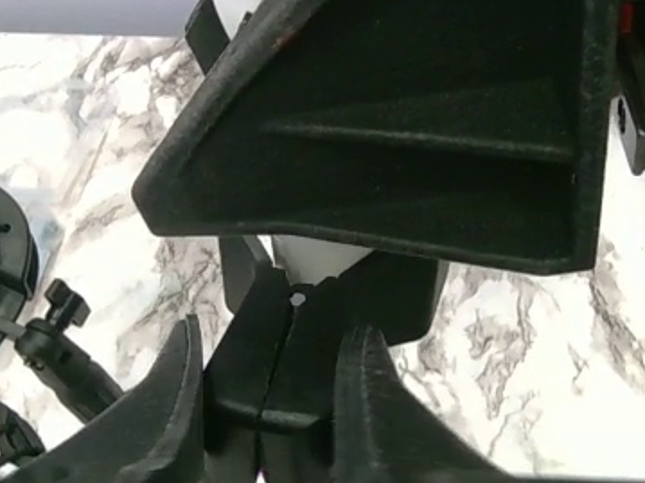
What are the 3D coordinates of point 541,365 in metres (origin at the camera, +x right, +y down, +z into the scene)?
(0.142, 0.081, 0.455)

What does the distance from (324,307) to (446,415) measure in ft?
1.058

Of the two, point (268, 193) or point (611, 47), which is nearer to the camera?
point (611, 47)

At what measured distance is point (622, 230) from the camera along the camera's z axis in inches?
19.87

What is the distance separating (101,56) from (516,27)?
619 millimetres

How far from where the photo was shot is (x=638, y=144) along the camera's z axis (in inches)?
4.21

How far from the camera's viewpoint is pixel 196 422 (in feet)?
0.318

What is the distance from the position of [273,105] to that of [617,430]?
0.395 m

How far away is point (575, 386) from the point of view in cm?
44.5

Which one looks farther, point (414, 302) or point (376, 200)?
point (414, 302)

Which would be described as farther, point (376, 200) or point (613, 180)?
point (613, 180)

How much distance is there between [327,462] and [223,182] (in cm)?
5.3

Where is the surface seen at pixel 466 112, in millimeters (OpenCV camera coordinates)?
(21, -19, 103)

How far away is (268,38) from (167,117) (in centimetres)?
52.4

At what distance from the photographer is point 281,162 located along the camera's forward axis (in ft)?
0.389

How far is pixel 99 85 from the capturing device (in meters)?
0.632

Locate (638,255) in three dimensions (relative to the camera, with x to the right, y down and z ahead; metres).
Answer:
(0.222, 0.010, 0.493)

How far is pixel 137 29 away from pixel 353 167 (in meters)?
0.655

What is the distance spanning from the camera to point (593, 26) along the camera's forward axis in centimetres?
7.9

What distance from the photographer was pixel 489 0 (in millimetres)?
93

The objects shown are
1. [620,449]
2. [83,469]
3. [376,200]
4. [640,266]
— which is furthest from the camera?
[640,266]

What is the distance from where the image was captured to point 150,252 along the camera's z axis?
52.9cm

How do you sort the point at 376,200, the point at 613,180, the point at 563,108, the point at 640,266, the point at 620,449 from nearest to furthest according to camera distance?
1. the point at 563,108
2. the point at 376,200
3. the point at 620,449
4. the point at 640,266
5. the point at 613,180
